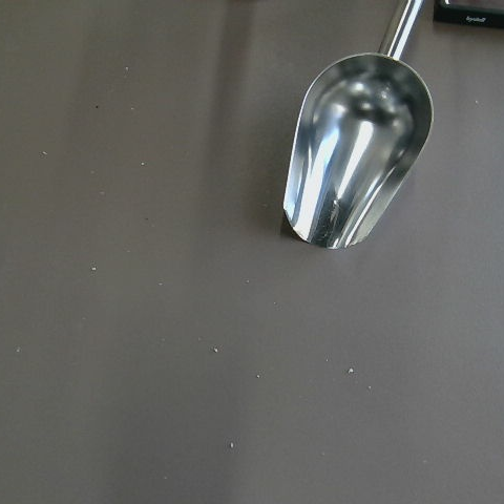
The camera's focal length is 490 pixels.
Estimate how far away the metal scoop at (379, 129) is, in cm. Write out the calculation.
Physical span ≈ 9.7 cm
Opposite edges: (306, 92), (421, 150)
Span in pixels = √((421 - 306)² + (150 - 92)²) = 129 px
Depth = focal length × physical span / span in pixels = 490 × 9.7 / 129 = 36.8 cm
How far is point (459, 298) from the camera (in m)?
0.371
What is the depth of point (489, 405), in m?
0.353
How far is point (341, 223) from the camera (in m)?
0.373
